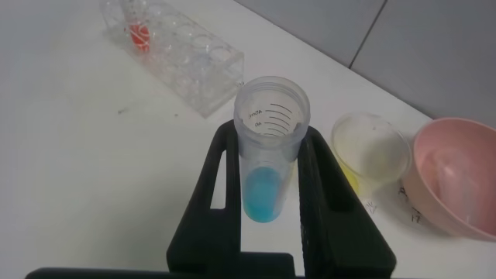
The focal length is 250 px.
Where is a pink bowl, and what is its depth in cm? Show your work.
Location: (460, 135)
Edges: (449, 118), (449, 233)
Size in pixels = 233 − 118 = 115 px
True size ≈ 14.3 cm
Distance from the camera = focal length × true size / size in pixels = 250 × 14.3 / 115 = 31.1 cm
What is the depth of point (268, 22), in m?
0.516
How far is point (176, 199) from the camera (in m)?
0.312
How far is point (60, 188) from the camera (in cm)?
30.8
